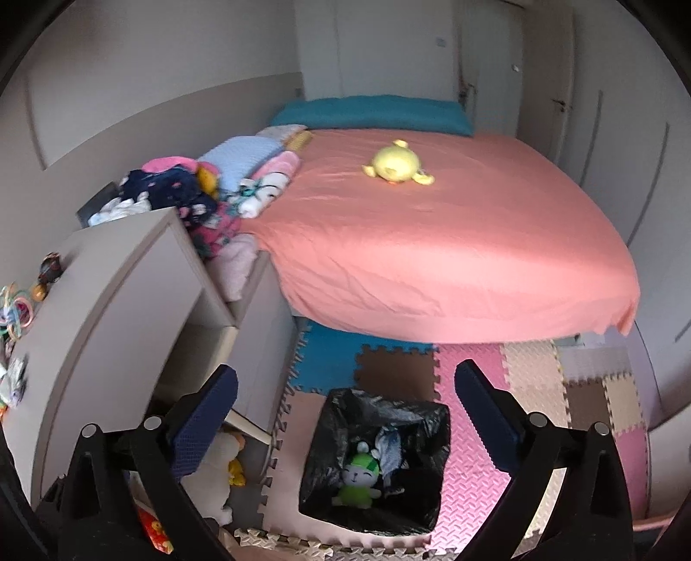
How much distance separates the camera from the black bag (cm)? 60.3
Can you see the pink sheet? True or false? True
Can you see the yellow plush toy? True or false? True
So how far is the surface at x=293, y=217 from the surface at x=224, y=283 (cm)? 30.1
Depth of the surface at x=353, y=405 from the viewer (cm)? 63.5
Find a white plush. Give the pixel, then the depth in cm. x=216, y=471, 55.9 centimetres
